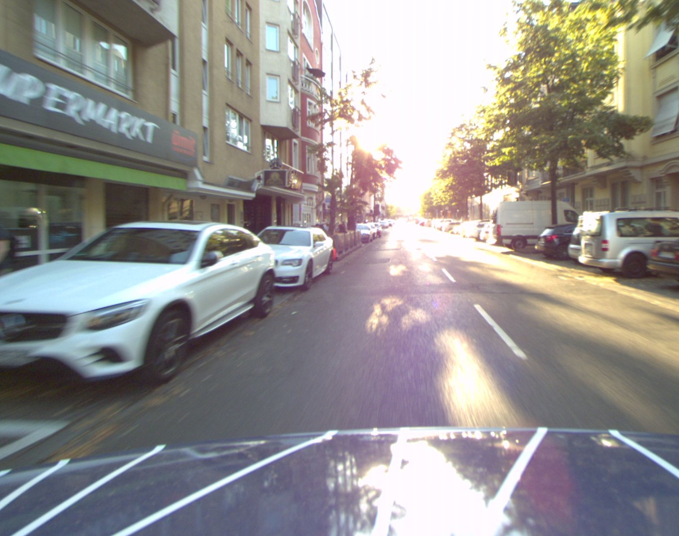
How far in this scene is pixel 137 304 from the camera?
4346mm

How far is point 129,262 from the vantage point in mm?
6411

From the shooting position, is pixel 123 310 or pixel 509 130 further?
pixel 509 130

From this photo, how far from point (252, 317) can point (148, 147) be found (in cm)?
598

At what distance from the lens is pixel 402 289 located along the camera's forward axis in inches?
397

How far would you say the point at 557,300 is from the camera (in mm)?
8273

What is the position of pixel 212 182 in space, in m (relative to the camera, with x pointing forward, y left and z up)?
(16.55, 4.76, 3.39)

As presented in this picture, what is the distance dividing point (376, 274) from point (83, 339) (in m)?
10.1

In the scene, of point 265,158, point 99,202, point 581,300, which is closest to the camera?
point 581,300

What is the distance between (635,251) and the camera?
379 inches

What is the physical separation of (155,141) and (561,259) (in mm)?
14001

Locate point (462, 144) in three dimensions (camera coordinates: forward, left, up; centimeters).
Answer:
(3796, -1225, 1220)

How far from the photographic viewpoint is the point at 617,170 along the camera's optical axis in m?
19.2

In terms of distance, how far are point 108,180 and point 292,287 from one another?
461 centimetres

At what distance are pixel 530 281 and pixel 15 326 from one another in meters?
10.5

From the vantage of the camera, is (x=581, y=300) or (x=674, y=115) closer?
(x=581, y=300)

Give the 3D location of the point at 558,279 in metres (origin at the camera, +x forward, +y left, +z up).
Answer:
(11.06, -6.38, -0.37)

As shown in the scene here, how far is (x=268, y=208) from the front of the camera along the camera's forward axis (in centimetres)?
2424

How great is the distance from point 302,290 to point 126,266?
13.5ft

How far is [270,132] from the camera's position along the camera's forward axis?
22882 mm

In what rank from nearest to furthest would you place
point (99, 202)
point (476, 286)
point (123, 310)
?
point (123, 310) < point (476, 286) < point (99, 202)

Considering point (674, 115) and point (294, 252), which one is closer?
point (294, 252)

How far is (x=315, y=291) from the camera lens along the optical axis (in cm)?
1076
